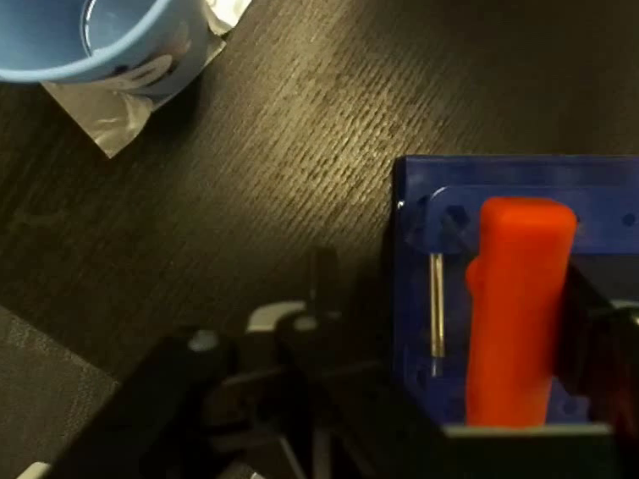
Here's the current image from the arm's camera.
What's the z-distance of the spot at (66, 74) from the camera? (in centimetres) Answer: 17.9
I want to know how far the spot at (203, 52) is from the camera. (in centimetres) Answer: 31.0
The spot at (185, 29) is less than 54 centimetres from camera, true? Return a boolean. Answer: true
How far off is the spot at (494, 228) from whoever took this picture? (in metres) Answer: 0.147
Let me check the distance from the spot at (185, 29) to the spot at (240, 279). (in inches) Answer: 5.6
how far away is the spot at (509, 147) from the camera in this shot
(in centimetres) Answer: 33.6
